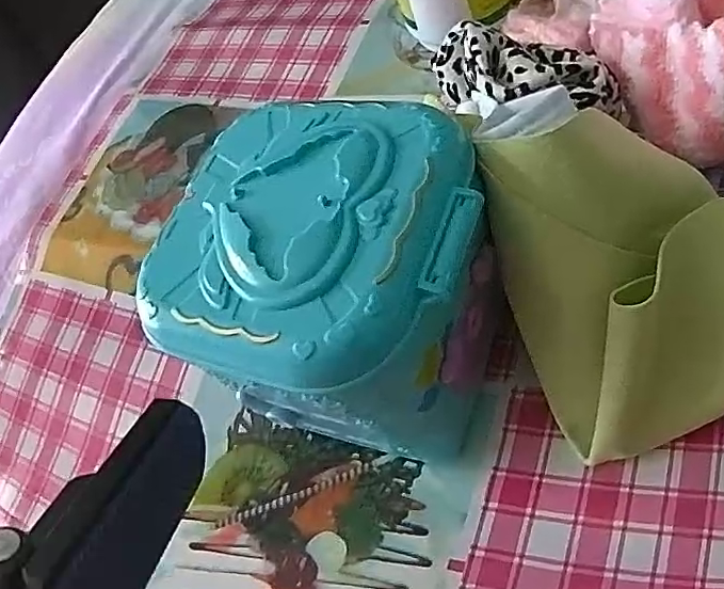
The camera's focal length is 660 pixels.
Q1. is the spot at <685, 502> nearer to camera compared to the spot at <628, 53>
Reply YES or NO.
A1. YES

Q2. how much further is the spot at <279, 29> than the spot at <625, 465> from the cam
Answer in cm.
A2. approximately 17.5 cm

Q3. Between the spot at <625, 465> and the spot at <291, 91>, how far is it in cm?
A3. approximately 24.3 cm

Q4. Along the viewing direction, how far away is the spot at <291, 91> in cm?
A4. approximately 32.6 cm

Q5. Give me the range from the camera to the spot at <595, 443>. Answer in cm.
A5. approximately 17.1 cm

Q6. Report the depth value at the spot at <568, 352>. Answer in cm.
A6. approximately 17.0 cm

